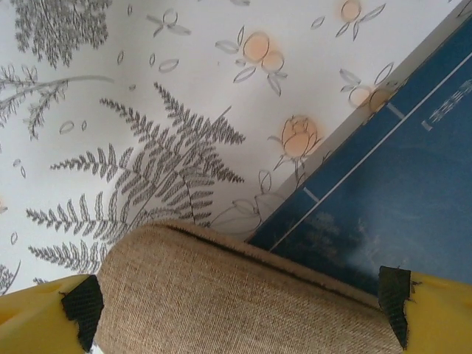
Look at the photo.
Checking: how far is the tan burlap pencil case @ (236, 295) from my camera right now? Reply in plain English. The tan burlap pencil case @ (236, 295) sits about 10.0 cm away.
As the gripper's camera sees it, which way, up or down, to aim at the dark blue book @ (398, 199)? Reply in plain English. Up, in the image.
So is the dark blue book @ (398, 199) left of the fingers, or right of them? Reply in plain English. I'd say right.
What left-right shift would put the TCP in line with the tan burlap pencil case @ (236, 295)? Reply in plain English. From here, 0.2 cm to the left.
With 8.7 cm more along my pointing direction, would I still be short of the dark blue book @ (398, 199)? (yes/no) No.
